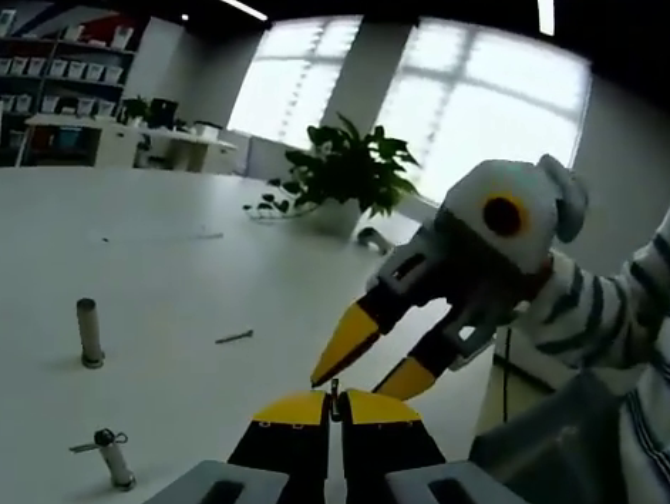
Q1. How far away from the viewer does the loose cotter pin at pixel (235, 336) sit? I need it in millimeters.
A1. ~329 mm.

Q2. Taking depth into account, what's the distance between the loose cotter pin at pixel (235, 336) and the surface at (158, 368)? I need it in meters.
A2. ~0.106 m.

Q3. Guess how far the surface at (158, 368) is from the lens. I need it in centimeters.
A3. ~23.7 cm.

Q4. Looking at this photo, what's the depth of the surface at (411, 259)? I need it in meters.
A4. ~0.184 m.

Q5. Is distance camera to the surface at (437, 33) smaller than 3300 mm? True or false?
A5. True.

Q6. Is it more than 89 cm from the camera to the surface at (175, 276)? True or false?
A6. False.

